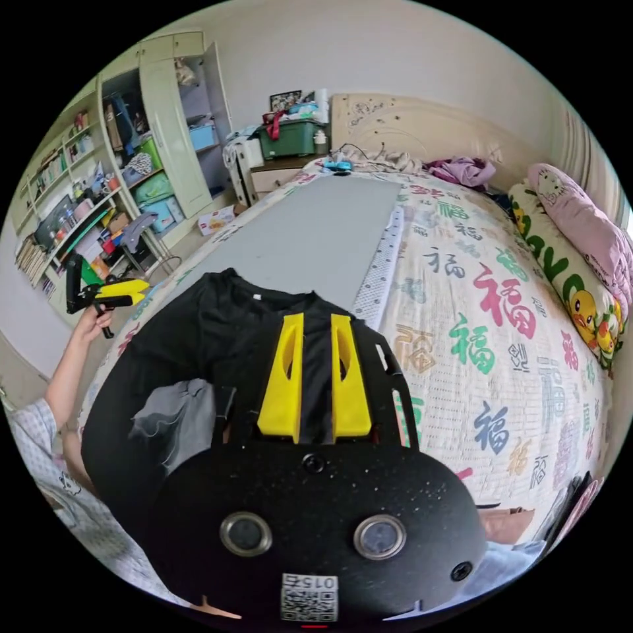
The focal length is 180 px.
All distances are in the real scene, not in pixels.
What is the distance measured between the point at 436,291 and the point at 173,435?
68.1cm

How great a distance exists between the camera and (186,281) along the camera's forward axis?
0.522 metres

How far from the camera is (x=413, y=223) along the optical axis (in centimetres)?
62.4

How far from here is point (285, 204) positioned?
2.592ft

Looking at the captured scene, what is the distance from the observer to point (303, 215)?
0.692 metres

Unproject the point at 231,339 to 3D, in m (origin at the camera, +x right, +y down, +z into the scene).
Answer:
(-0.176, 0.041, 0.373)

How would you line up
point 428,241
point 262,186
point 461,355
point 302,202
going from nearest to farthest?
point 461,355 < point 428,241 < point 302,202 < point 262,186

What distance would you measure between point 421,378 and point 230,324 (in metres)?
0.412

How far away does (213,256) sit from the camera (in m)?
0.592

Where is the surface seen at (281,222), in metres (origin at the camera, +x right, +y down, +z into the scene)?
(-0.128, -0.387, 0.670)

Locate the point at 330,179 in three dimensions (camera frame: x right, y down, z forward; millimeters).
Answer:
(106, -939, 1026)

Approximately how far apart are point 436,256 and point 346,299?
355 millimetres

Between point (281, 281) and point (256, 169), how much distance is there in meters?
1.832

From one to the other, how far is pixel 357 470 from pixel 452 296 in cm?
50.3

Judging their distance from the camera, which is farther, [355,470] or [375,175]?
[375,175]

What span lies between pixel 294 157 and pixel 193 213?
1.579 meters

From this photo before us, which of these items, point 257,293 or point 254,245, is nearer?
point 257,293

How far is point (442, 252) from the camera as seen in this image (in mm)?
504

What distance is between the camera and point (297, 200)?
804 mm

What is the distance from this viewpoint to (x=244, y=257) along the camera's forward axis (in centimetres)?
55.4

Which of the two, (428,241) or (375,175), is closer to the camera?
(428,241)

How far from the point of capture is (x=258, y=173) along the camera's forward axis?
4.829 feet

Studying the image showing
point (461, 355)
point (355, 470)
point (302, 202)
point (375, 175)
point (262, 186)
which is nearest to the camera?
point (355, 470)
